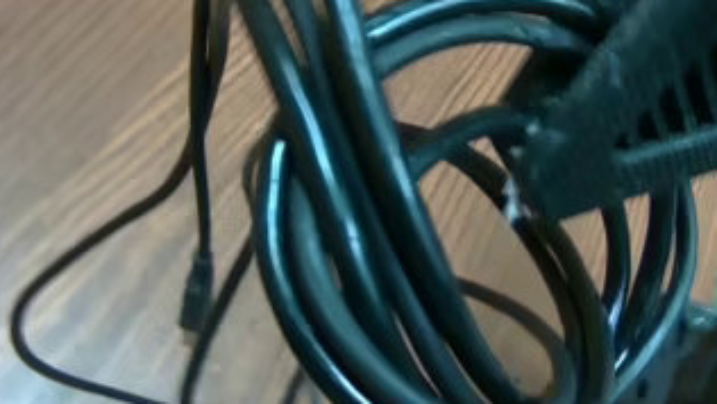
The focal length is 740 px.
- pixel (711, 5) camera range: 10.0 centimeters
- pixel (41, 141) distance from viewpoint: 47.3 centimeters
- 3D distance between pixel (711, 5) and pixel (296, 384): 37.1 centimeters
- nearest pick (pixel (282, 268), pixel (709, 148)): pixel (282, 268)
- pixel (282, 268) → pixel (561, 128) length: 4.8 centimeters
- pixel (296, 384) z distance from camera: 43.5 centimeters
